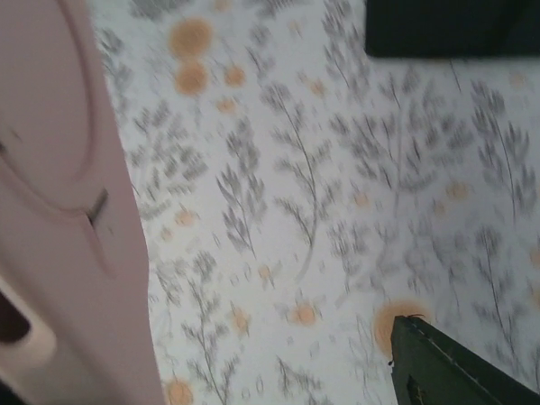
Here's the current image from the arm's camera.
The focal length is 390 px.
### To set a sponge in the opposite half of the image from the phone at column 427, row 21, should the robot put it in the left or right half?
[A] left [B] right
A

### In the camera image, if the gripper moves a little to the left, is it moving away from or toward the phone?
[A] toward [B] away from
B

